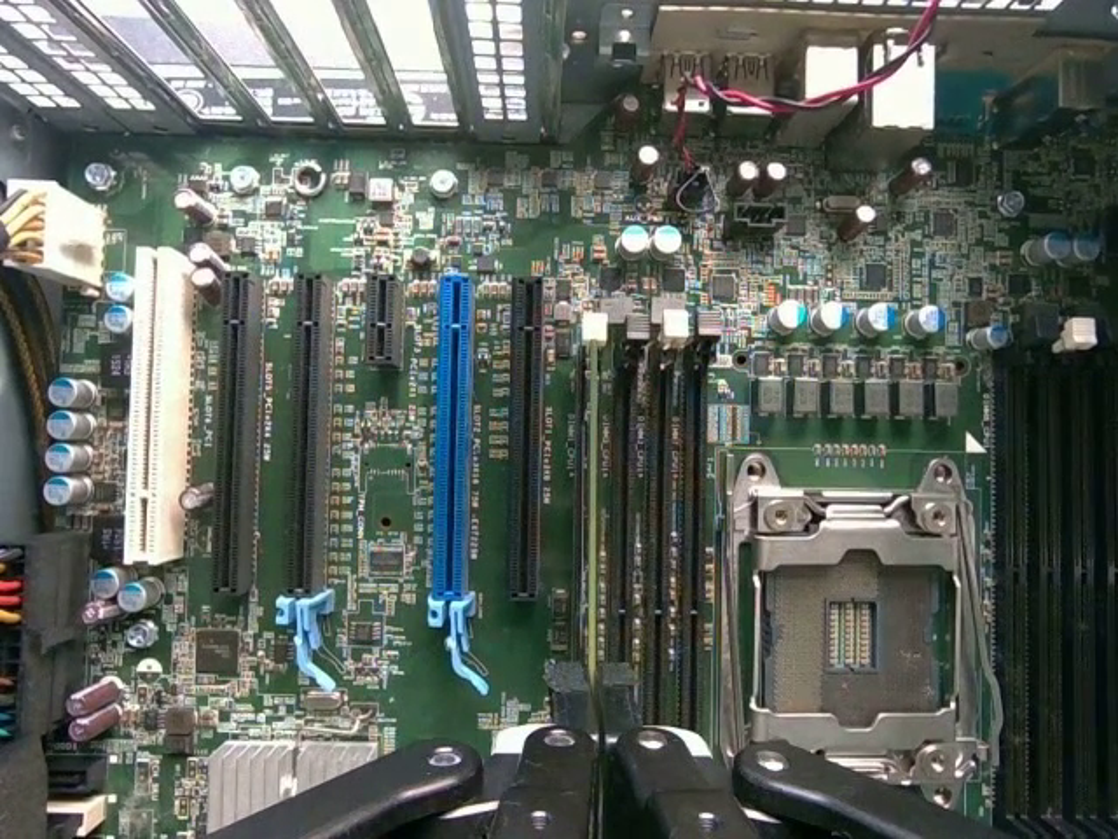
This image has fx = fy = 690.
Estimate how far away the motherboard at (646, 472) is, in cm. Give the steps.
True span ≈ 27.2 cm
Endpoints: (57, 487), (993, 464)
Span in pixels = √((993 - 57)² + (487 - 464)²) = 936 px
Distance = focal length × true span / span in pixels = 690 × 27.2 / 936 = 20.1 cm
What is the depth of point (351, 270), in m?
0.203
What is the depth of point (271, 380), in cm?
20.1
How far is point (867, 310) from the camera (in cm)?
20.1
